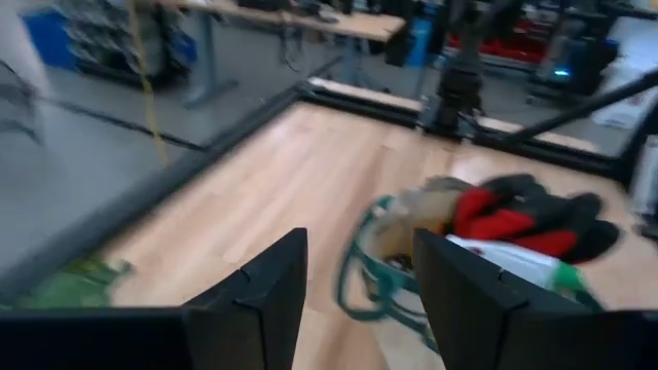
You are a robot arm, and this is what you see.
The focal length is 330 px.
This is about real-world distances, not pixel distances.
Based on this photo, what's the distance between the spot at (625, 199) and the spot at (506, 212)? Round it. I get 57 cm.
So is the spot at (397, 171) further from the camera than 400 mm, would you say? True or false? True
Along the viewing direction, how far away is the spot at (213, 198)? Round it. That's 51 cm.
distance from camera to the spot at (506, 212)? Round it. The depth is 26 cm.
